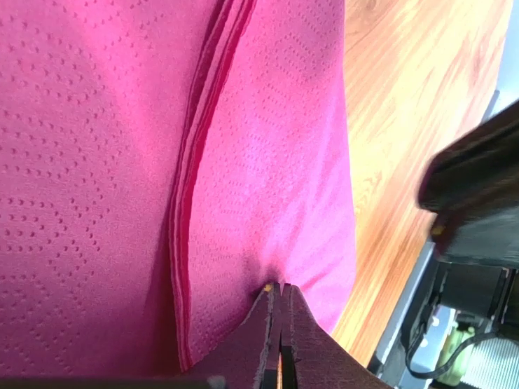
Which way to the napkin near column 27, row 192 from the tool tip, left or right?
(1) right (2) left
(2)
